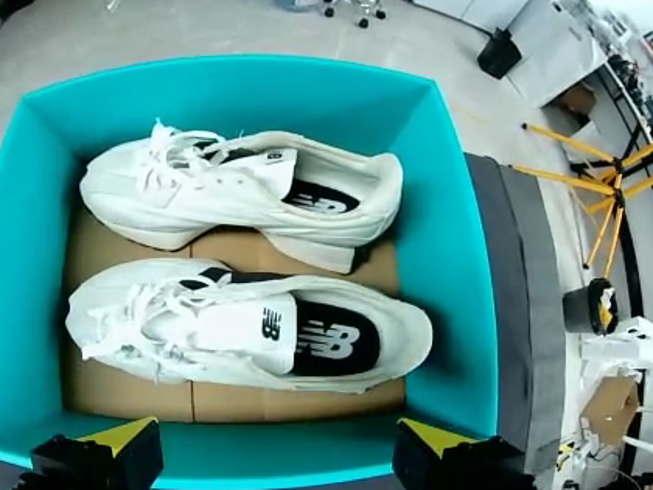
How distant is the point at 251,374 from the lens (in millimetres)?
183

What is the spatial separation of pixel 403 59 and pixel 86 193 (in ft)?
6.135

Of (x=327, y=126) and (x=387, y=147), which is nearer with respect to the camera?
(x=327, y=126)

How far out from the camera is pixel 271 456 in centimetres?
17.2

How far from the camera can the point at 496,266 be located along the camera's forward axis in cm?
38.7

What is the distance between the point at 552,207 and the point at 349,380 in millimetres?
1918

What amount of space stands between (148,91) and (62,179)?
0.138 meters

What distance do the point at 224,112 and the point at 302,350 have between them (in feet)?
0.733

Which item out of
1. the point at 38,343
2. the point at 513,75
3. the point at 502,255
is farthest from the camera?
the point at 513,75

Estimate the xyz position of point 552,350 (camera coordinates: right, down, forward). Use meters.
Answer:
(0.340, 0.132, 0.380)

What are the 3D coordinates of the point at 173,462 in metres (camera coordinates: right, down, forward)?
(-0.089, 0.128, 0.147)

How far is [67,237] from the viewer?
0.873ft

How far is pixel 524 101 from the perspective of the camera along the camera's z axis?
1875mm

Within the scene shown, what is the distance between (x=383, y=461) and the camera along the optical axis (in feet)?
0.525

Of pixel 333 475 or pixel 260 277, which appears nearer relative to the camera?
pixel 333 475

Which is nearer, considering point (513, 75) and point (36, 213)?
point (36, 213)

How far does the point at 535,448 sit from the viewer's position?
329mm

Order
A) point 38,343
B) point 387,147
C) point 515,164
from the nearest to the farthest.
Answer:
point 38,343 < point 387,147 < point 515,164

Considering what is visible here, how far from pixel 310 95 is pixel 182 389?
289 mm

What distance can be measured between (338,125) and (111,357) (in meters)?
0.292

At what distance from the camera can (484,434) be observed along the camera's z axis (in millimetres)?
181

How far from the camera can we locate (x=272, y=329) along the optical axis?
0.195m

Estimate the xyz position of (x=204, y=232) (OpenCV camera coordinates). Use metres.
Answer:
(-0.118, -0.015, 0.304)
